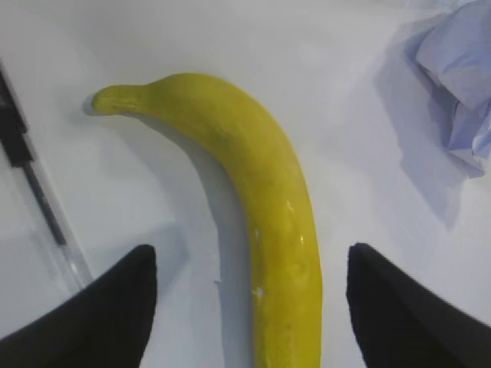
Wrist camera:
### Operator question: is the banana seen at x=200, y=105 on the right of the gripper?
no

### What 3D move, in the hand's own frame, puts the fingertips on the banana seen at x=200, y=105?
left by 0.026 m, then up by 0.036 m, then forward by 0.086 m

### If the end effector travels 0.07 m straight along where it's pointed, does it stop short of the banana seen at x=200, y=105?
yes

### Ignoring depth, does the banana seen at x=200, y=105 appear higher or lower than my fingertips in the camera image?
higher

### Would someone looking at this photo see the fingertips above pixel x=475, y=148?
no

